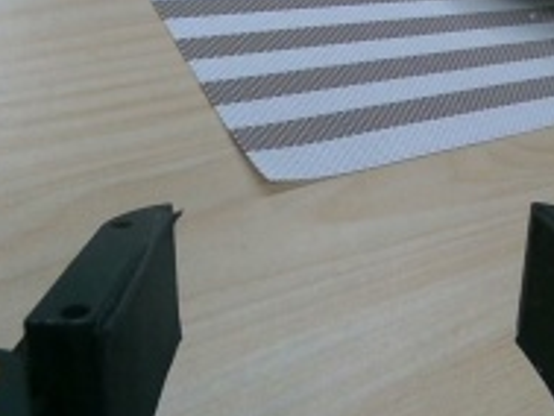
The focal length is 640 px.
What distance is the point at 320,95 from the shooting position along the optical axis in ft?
0.74

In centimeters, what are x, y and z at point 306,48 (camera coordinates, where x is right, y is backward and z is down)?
(1.1, -24.0, -6.0)

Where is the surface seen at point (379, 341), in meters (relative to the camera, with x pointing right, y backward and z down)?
(0.027, -0.169, 0.036)

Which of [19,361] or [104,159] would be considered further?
[104,159]

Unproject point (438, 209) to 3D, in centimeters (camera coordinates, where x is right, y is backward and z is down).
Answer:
(5.2, -20.5, 0.0)

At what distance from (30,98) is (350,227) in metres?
0.10

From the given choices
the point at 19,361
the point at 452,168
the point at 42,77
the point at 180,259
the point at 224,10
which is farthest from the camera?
the point at 224,10

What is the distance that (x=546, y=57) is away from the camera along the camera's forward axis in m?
0.28

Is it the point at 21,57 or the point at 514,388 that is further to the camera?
the point at 21,57

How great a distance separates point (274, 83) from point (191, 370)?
11.1 cm

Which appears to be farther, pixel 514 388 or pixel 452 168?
pixel 452 168

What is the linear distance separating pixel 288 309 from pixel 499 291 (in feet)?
0.22

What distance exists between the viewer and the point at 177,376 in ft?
0.49

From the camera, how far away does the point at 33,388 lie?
0.07m

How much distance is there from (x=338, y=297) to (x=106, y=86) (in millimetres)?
98

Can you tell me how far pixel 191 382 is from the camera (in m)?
0.15

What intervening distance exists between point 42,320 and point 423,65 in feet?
0.70

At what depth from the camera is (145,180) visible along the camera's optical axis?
0.18m

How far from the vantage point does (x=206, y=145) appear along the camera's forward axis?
19.7 centimetres

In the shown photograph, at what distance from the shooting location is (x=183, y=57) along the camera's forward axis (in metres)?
0.22

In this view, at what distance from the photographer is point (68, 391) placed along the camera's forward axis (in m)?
0.07

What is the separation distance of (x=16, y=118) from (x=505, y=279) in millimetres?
153

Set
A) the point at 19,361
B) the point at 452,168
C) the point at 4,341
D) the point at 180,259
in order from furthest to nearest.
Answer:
the point at 452,168 > the point at 180,259 > the point at 4,341 > the point at 19,361
